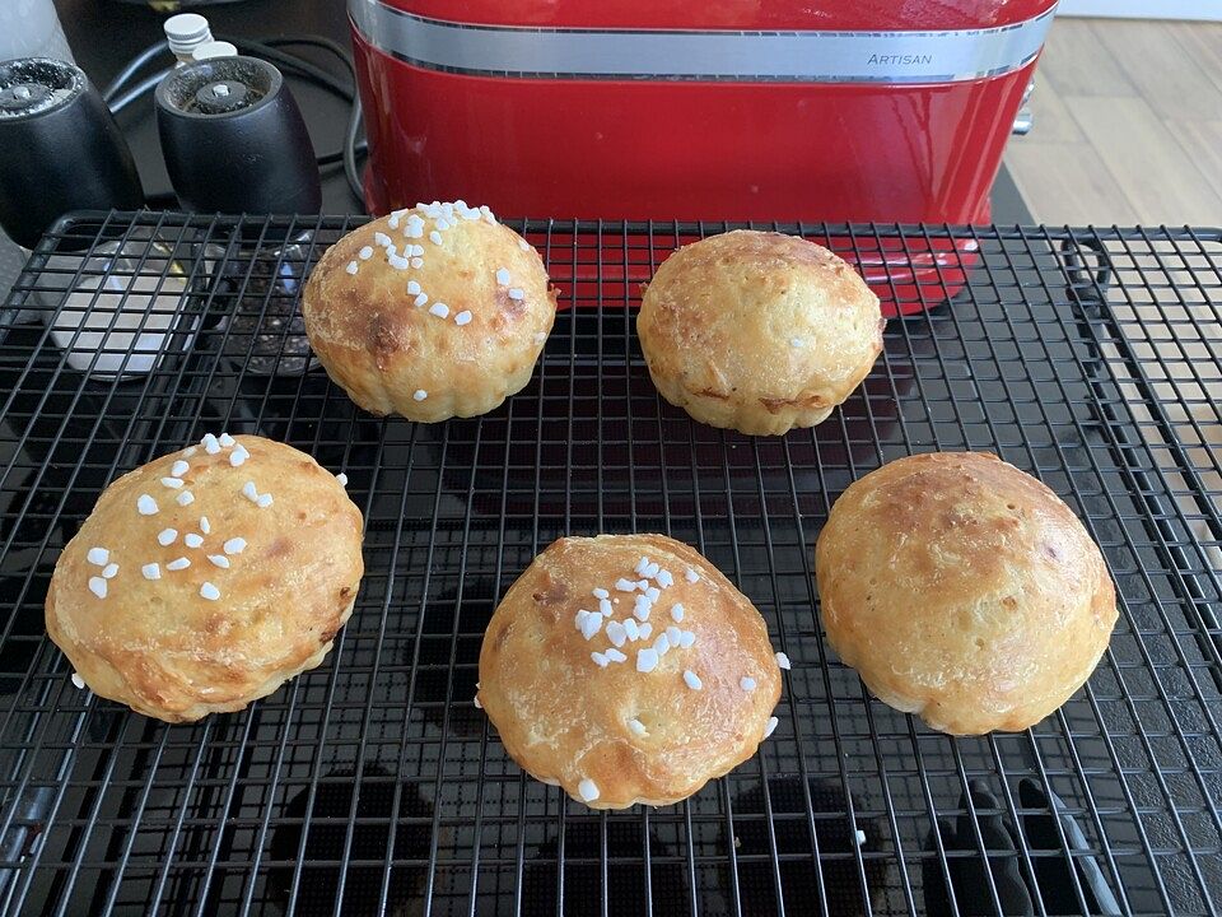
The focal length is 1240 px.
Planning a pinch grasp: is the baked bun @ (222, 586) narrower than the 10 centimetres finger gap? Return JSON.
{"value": true}
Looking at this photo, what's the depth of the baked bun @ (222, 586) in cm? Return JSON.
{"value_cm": 38.7}
